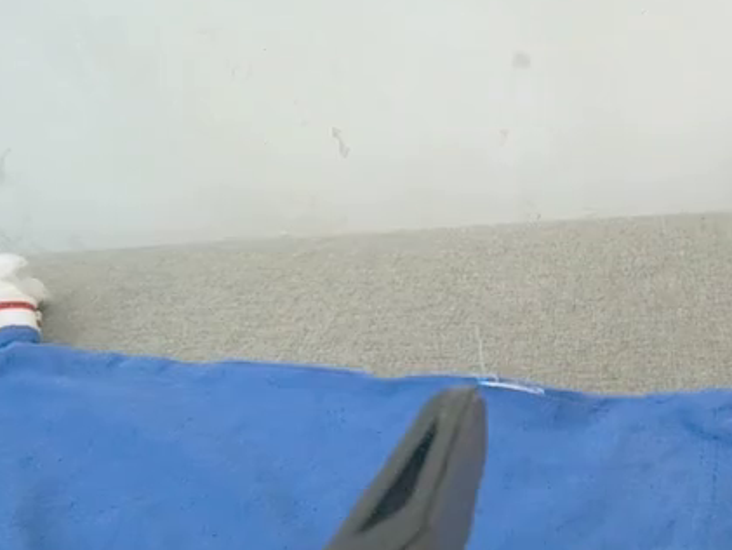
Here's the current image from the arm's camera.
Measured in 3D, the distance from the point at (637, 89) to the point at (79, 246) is 41.1 centimetres.
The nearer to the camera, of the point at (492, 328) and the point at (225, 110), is the point at (492, 328).
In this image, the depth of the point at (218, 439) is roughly 32.1 centimetres.
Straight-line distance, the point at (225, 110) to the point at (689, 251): 33.7 centimetres.
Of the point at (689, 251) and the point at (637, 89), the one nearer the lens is the point at (689, 251).
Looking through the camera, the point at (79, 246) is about 70.1 centimetres away.
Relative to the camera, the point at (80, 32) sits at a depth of 60.3 centimetres.
